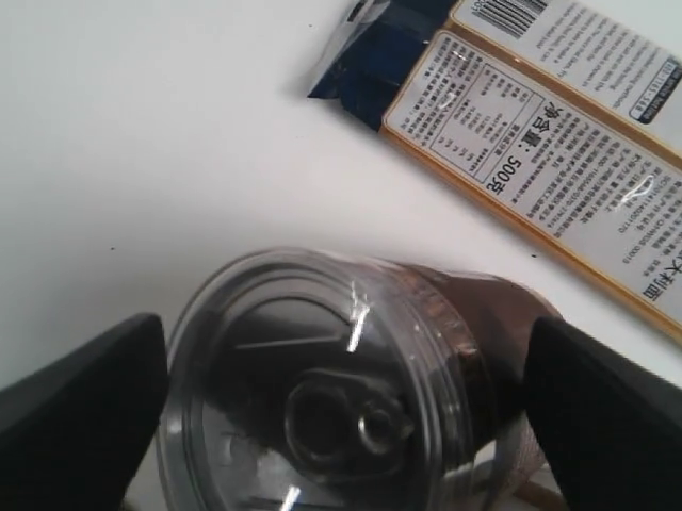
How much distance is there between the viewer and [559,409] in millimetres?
107

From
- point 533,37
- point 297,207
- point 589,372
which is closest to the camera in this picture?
point 589,372

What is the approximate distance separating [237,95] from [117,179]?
7.0cm

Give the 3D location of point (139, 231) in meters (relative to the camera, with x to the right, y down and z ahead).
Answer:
(-0.094, -0.001, 0.247)

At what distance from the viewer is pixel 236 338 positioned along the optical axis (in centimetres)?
12.0

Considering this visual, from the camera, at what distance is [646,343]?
0.20m

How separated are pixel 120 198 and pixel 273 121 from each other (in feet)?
0.27

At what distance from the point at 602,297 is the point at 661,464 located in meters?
0.15

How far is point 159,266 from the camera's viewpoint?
243 mm

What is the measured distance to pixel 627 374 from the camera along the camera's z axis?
90mm

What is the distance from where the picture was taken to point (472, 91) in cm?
20.6

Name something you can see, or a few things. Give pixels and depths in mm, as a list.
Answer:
- silver pull-tab lid (321,416): 105 mm
- flat packet (533,139): 203 mm

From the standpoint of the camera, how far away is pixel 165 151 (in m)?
0.25

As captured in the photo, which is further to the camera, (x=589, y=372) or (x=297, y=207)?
(x=297, y=207)

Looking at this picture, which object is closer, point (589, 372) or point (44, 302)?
point (589, 372)

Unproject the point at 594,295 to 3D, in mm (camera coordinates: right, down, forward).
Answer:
(101, 24, 210)

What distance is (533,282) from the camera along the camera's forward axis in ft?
0.70

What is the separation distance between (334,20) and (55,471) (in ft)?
0.70
